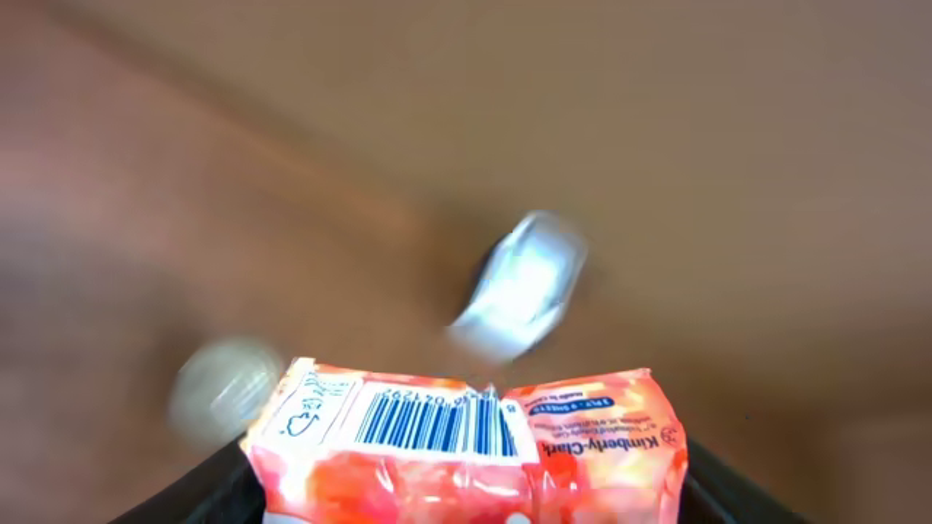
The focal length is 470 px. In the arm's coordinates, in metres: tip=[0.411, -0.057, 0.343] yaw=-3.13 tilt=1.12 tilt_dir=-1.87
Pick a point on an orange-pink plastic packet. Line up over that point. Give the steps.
Orange-pink plastic packet: at (584, 454)
Going straight down, the gripper lands at: (462, 430)
Error right in the image ≈ 0.003 m
Error up in the image ≈ -0.009 m
Image right, in the arm's axes = (cos(yaw), sin(yaw)) = (cos(-3.13), sin(-3.13)) = (-1.000, -0.012)
Image up, in the arm's axes = (-sin(yaw), cos(yaw)) = (0.012, -1.000)
Move = error right × image right + error up × image up = 0.003 × (-1.000, -0.012) + (-0.009) × (0.012, -1.000) = (-0.003, 0.009) m
New position = tip + move = (0.411, -0.057) + (-0.003, 0.009) = (0.408, -0.048) m
Length of the move = √((-0.003)² + 0.009²) = 0.009 m
Lined up already (within 0.02 m)? 0.009 < 0.02, so yes
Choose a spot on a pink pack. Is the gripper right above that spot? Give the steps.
Pink pack: at (466, 451)
Going straight down, the gripper lands at: (462, 430)
Error right in the image ≈ -0.013 m
Error up in the image ≈ -0.009 m
Image right, in the arm's axes = (cos(yaw), sin(yaw)) = (cos(-3.13), sin(-3.13)) = (-1.000, -0.012)
Image up, in the arm's axes = (-sin(yaw), cos(yaw)) = (0.012, -1.000)
Move = error right × image right + error up × image up = -0.013 × (-1.000, -0.012) + (-0.009) × (0.012, -1.000) = (0.013, 0.009) m
New position = tip + move = (0.411, -0.057) + (0.013, 0.009) = (0.424, -0.048) m
Length of the move = √(0.013² + 0.009²) = 0.016 m
Lined up (within 0.02 m)? 0.016 < 0.02, so yes
